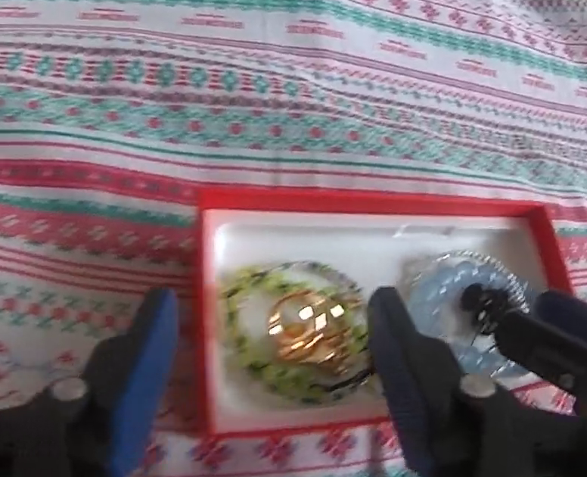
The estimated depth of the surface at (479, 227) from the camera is 22.0 cm.
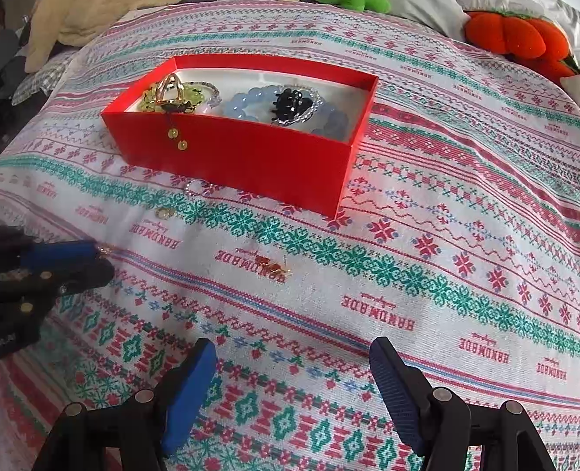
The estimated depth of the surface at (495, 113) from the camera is 23.8 cm.
